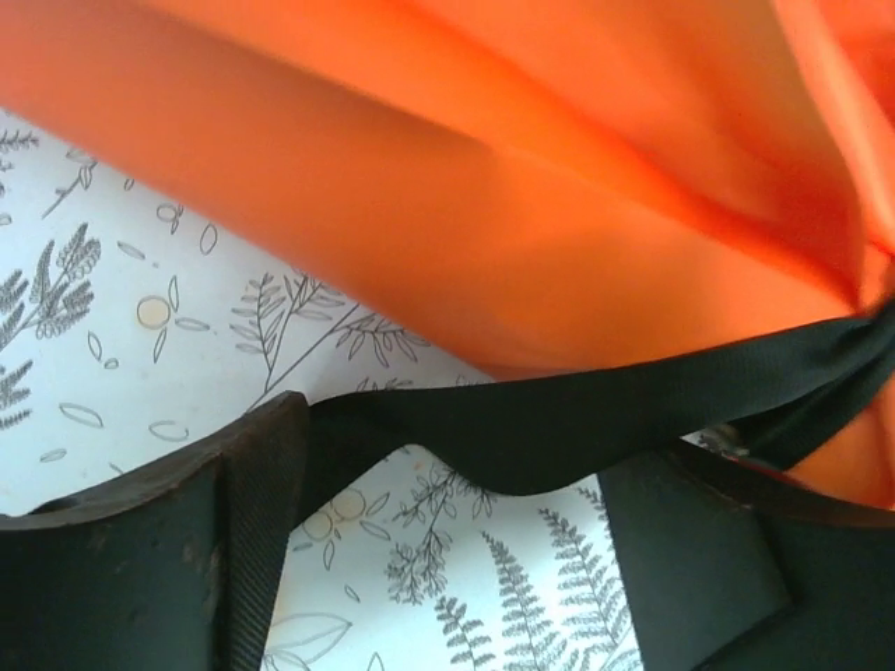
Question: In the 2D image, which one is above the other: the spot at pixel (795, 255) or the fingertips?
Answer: In the 2D image, the spot at pixel (795, 255) is above the fingertips.

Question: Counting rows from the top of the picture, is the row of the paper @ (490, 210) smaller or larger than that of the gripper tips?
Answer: The row number is smaller for the paper @ (490, 210).

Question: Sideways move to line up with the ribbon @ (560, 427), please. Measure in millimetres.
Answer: Looks like 26 mm to the right.

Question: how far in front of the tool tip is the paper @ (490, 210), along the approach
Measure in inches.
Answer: Approximately 0.4 in.

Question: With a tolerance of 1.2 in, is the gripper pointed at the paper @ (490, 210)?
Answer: Nope

